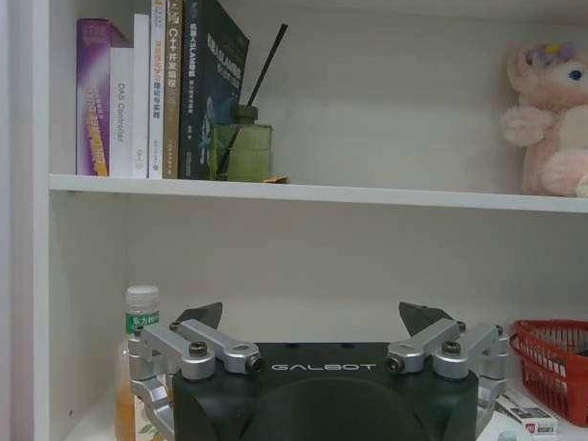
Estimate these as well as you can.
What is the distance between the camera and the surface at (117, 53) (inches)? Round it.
19 inches
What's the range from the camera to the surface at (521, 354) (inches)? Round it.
26 inches
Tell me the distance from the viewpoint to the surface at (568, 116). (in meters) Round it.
0.60 meters
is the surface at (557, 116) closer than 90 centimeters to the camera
yes
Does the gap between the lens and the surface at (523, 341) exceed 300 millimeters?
yes
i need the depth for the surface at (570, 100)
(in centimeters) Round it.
60 centimeters
